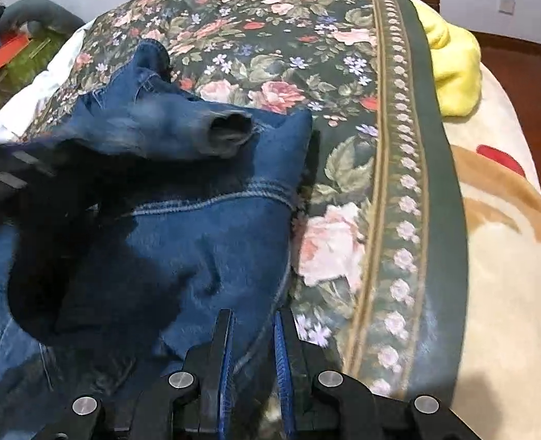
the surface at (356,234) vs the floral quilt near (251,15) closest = The surface at (356,234).
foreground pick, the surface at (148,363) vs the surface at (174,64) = The surface at (148,363).
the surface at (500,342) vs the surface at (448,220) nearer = The surface at (500,342).
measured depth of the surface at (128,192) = 196 mm.
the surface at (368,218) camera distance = 199 mm.
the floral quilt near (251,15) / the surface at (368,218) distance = 372 mm.
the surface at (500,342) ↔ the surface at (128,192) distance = 249 mm.
